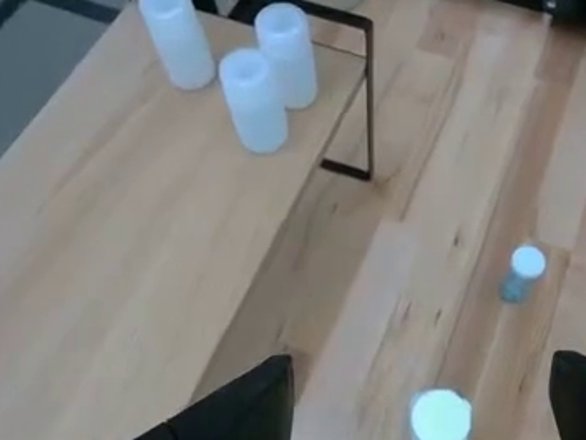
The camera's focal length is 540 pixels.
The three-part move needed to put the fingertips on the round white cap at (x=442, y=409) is 4 cm to the right, 14 cm down and 21 cm forward.
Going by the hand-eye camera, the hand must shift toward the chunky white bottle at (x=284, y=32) up.
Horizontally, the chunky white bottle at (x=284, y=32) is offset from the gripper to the left.
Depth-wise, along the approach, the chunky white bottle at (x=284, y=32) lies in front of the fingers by 27 cm.
